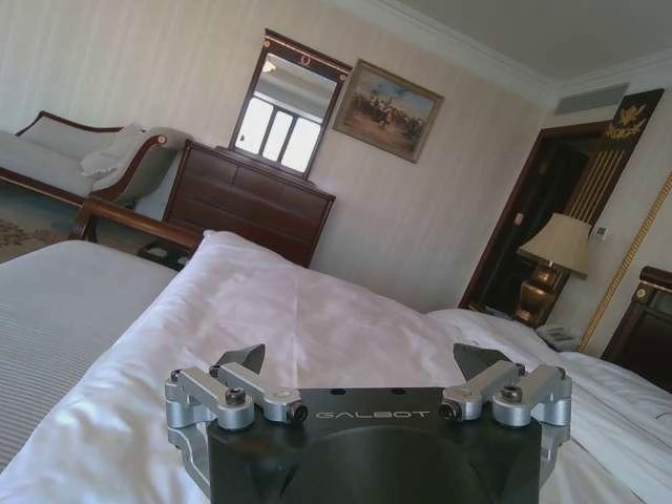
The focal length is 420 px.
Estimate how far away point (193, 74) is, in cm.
323.6
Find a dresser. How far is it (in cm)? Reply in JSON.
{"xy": [225, 191], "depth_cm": 300.7}
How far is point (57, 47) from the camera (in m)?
3.086
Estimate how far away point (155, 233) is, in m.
1.625
